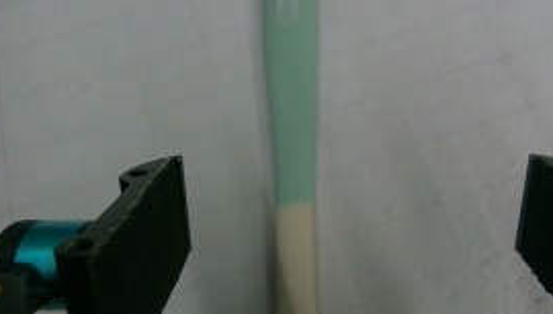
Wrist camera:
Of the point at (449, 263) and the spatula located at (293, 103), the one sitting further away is the spatula located at (293, 103).
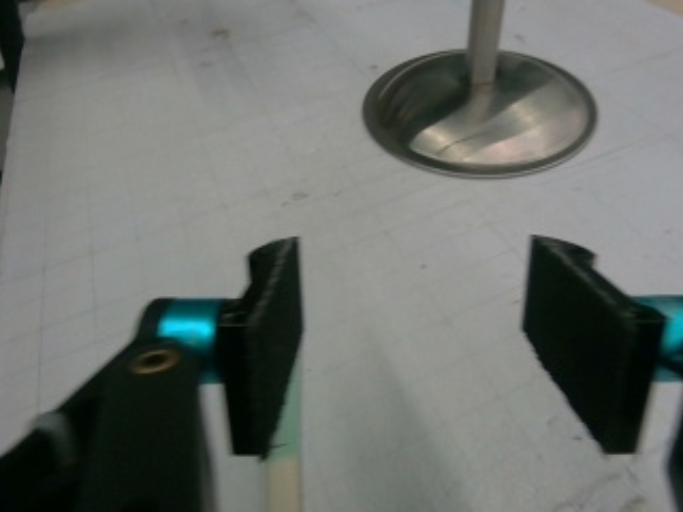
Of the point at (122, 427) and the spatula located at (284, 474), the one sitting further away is the spatula located at (284, 474).
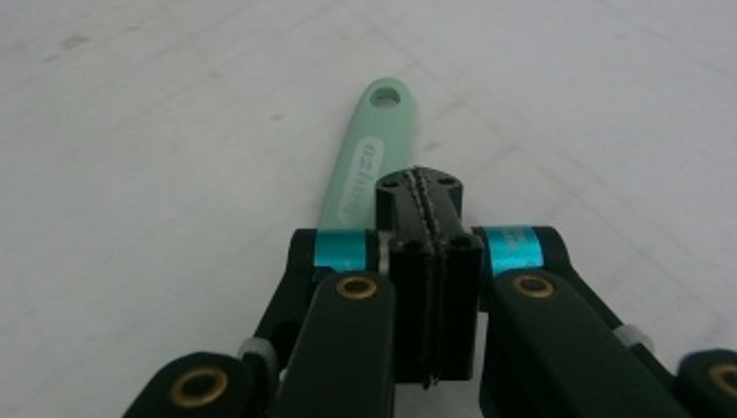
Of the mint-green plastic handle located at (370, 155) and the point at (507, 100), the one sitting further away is the point at (507, 100).
